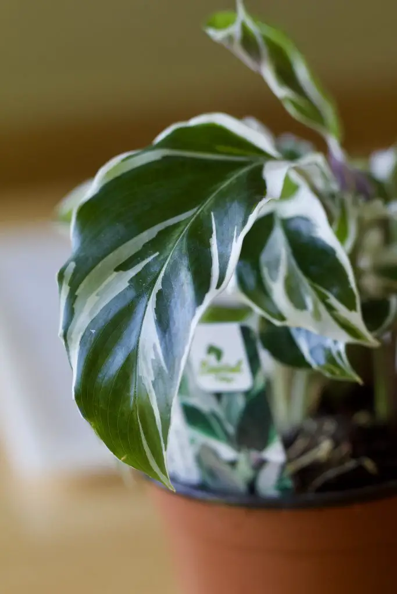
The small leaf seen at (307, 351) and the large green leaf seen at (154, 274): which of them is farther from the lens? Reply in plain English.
Farther: the small leaf
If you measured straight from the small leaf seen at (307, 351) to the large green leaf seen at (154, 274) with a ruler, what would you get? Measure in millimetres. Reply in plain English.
Best guess: 81 millimeters.
